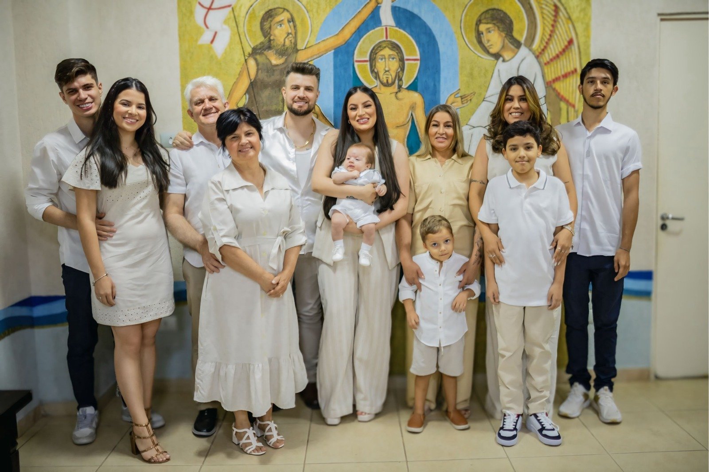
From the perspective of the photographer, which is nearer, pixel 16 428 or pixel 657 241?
pixel 16 428

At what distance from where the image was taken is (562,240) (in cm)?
283

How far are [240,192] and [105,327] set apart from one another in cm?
149

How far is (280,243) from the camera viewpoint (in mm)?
2760

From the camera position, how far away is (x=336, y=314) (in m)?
3.07

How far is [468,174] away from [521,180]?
1.17 ft

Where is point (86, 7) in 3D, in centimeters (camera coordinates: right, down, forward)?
(-159, -135, 336)

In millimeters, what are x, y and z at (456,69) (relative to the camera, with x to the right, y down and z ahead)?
(627, -1021, 3482)

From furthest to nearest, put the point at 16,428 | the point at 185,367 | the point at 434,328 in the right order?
the point at 185,367 > the point at 434,328 > the point at 16,428

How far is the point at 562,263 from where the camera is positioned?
9.43 feet

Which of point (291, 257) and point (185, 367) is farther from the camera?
point (185, 367)

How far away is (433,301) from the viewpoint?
9.86ft

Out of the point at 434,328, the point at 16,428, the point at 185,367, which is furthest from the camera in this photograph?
the point at 185,367

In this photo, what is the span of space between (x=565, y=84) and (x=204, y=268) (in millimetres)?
2423

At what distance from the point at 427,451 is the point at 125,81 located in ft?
7.70

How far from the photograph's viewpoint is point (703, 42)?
3.53 m

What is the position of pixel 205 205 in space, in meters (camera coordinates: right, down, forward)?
(-0.70, -0.15, 2.68)

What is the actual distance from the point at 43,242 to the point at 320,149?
1722 millimetres

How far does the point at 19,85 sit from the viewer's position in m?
3.19

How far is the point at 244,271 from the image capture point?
270 centimetres

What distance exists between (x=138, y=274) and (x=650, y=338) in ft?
10.5

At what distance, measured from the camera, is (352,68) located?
347 cm

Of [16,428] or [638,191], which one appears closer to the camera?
[16,428]
